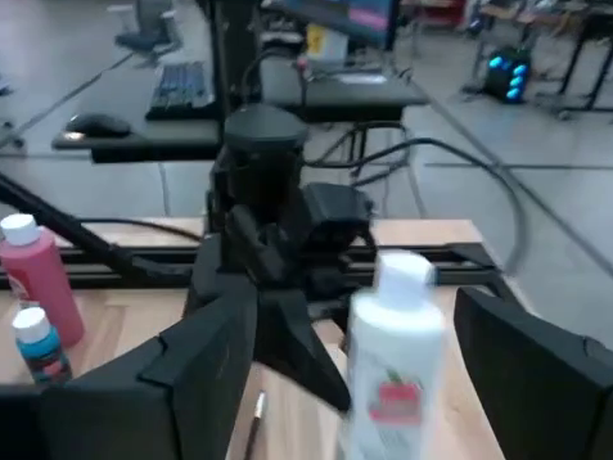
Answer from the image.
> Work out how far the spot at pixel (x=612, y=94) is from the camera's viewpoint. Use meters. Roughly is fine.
Estimated at 4.80m.
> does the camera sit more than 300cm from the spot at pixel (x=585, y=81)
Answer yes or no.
yes
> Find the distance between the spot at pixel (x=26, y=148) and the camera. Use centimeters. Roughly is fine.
I'd estimate 288cm.
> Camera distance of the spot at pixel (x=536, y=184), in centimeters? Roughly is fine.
290cm from the camera.
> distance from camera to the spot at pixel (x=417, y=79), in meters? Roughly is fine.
About 5.16m.
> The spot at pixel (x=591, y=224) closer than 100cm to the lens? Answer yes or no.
no
